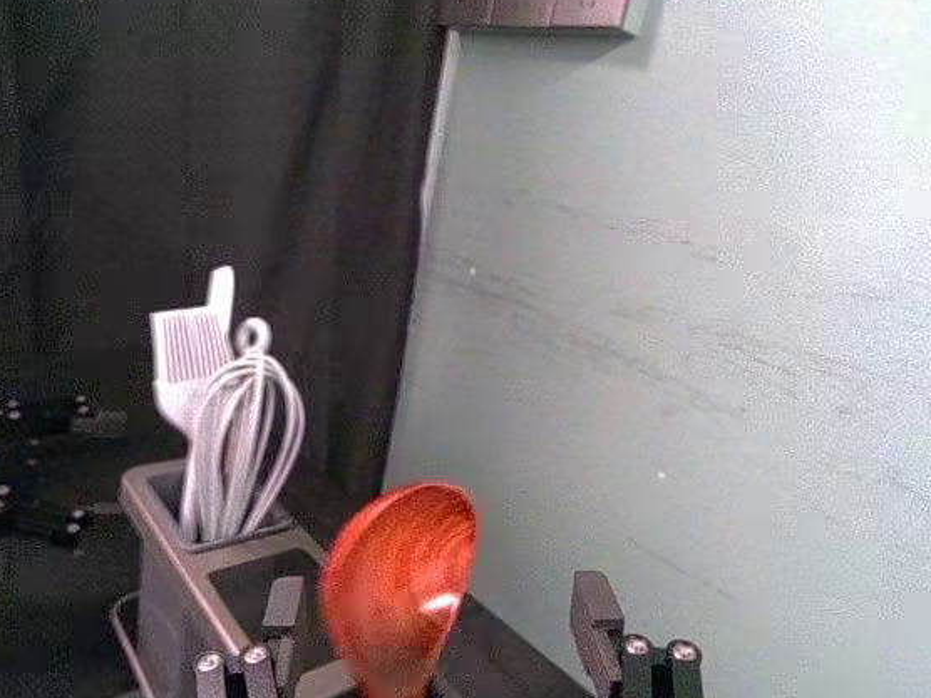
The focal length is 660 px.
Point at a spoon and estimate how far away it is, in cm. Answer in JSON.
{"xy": [397, 573], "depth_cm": 22.1}
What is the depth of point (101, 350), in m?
0.843
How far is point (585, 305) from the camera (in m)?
0.759
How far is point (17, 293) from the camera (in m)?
0.762
